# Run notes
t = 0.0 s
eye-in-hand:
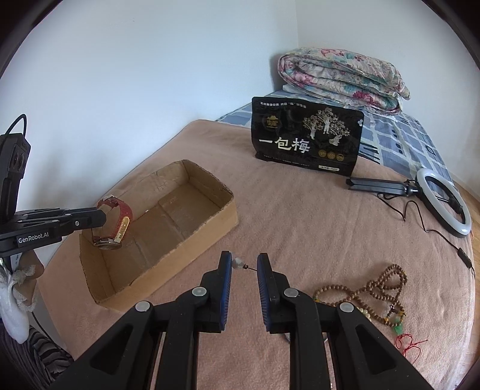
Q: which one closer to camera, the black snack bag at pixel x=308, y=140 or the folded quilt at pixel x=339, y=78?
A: The black snack bag.
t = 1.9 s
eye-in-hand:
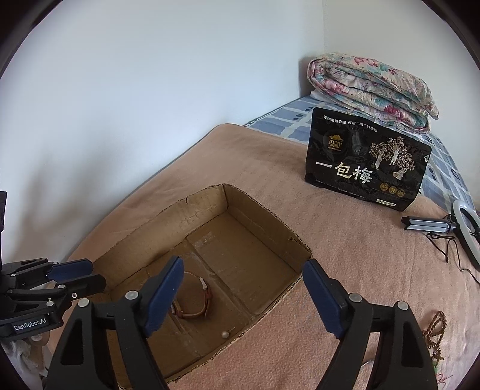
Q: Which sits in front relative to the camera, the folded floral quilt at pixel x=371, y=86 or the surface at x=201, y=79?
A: The surface at x=201, y=79.
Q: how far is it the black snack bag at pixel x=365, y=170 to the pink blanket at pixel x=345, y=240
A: About 13.3cm.
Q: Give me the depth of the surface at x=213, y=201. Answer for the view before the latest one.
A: About 33.4cm.
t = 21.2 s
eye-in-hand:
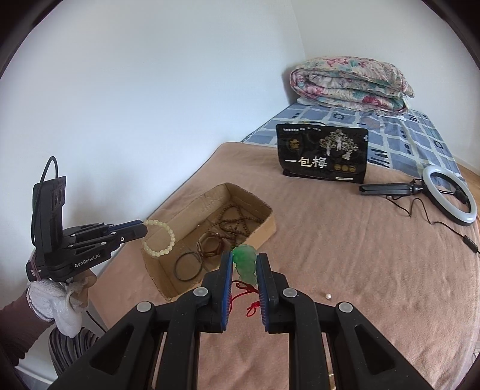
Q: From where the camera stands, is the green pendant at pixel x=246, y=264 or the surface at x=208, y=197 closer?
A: The green pendant at pixel x=246, y=264.
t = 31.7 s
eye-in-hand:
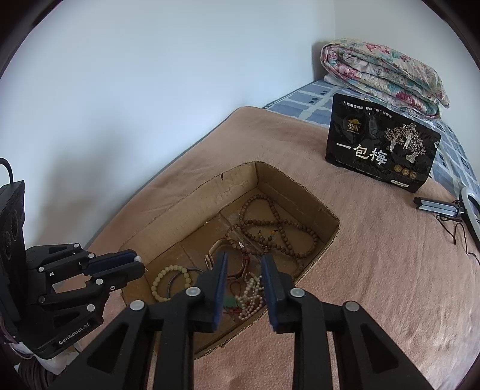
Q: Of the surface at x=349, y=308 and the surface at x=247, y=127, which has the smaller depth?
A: The surface at x=349, y=308.
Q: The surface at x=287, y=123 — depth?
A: About 44.8cm.
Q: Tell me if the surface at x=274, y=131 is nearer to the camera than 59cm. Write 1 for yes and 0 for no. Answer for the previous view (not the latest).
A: 0
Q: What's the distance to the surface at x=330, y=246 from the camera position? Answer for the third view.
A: About 32.6cm.
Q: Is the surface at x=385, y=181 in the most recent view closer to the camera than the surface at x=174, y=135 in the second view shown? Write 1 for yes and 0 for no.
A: 1
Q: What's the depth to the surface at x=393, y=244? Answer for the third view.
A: About 27.8cm.
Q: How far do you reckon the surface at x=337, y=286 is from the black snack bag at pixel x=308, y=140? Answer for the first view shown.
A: About 28.5cm.
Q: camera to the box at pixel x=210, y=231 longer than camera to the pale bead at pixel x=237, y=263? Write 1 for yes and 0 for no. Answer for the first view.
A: 1
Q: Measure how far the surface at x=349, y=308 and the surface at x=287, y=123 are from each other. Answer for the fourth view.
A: About 47.8cm.
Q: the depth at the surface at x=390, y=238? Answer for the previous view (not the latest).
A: About 28.9cm.
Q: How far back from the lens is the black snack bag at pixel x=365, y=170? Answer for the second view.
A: About 27.2cm.
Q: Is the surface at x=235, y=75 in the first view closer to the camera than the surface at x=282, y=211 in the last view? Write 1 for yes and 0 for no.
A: 0
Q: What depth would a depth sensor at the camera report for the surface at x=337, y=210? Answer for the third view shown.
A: About 37.9cm.
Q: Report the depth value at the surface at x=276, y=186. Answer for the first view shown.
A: About 36.1cm.
